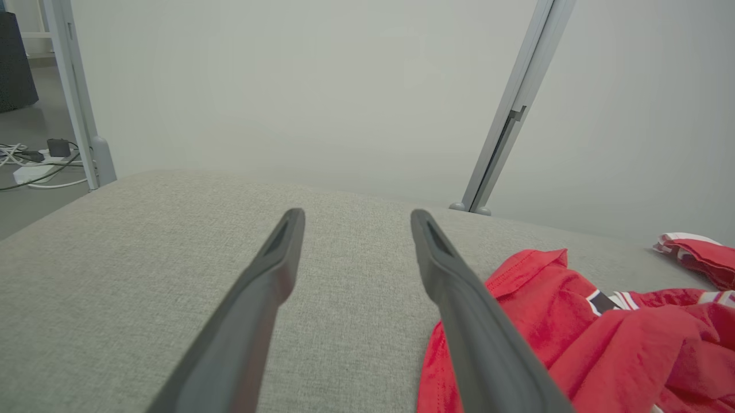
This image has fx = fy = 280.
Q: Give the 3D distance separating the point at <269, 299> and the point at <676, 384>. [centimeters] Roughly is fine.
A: 28 cm.
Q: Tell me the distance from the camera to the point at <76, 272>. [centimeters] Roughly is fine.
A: 21 cm.
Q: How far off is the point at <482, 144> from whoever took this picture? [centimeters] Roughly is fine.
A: 66 cm.
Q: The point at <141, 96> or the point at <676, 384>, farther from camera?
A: The point at <141, 96>.
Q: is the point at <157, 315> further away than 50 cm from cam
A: Nope.
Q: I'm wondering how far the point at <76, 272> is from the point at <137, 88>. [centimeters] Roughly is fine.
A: 62 cm.
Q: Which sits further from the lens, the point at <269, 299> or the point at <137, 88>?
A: The point at <137, 88>.
